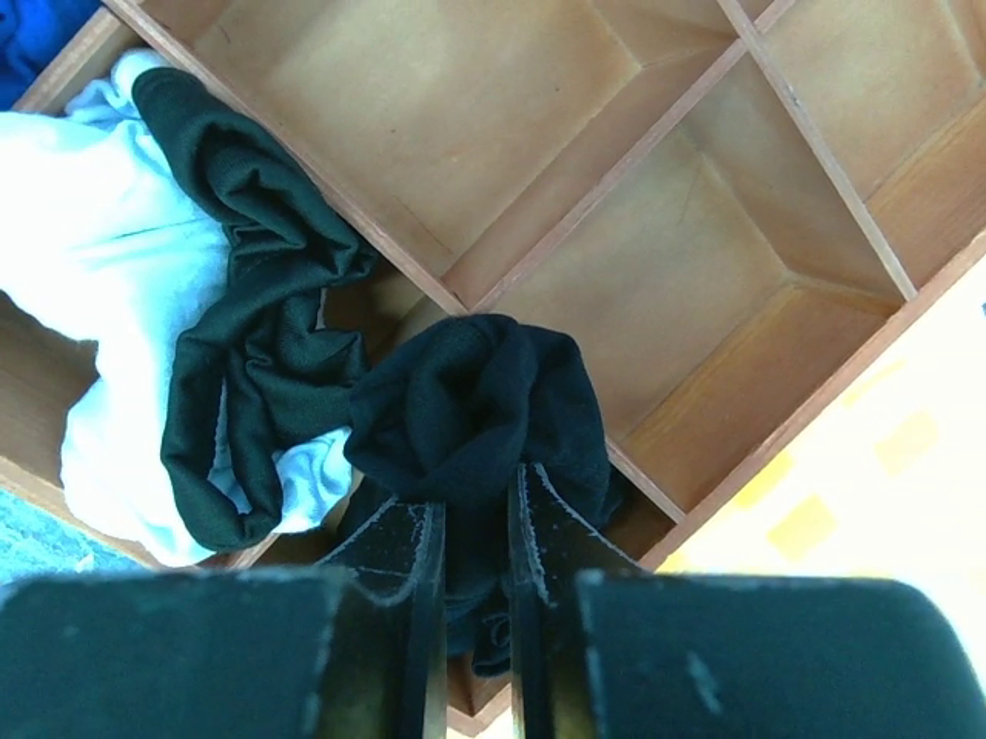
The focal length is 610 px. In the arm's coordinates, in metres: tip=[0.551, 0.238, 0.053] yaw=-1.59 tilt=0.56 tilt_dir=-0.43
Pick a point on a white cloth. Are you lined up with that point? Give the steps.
White cloth: at (111, 257)
Spot straight below the gripper: (482, 455)
Offset right in the picture ≈ -0.071 m
Offset up in the picture ≈ 0.053 m
Picture right, in the arm's axes = (cos(yaw), sin(yaw)) = (cos(-1.59), sin(-1.59)) = (-0.019, -1.000)
Picture up, in the arm's axes = (-sin(yaw), cos(yaw)) = (1.000, -0.019)
Move = offset right × picture right + offset up × picture up = -0.071 × (-0.019, -1.000) + 0.053 × (1.000, -0.019) = (0.054, 0.070) m
New position = tip + move = (0.551, 0.238) + (0.054, 0.070) = (0.605, 0.308) m
Distance to move = √(0.054² + 0.070²) = 0.088 m
Lined up (within 0.02 m)? 0.088 ≥ 0.02, so no
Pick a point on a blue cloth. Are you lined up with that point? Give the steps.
Blue cloth: at (36, 26)
Spot straight below the gripper: (482, 455)
Offset right in the picture ≈ -0.075 m
Offset up in the picture ≈ 0.091 m
Picture right, in the arm's axes = (cos(yaw), sin(yaw)) = (cos(-1.59), sin(-1.59)) = (-0.019, -1.000)
Picture up, in the arm's axes = (-sin(yaw), cos(yaw)) = (1.000, -0.019)
Move = offset right × picture right + offset up × picture up = -0.075 × (-0.019, -1.000) + 0.091 × (1.000, -0.019) = (0.092, 0.073) m
New position = tip + move = (0.551, 0.238) + (0.092, 0.073) = (0.643, 0.311) m
Distance to move = √(0.092² + 0.073²) = 0.117 m
Lined up (within 0.02 m)? 0.117 ≥ 0.02, so no
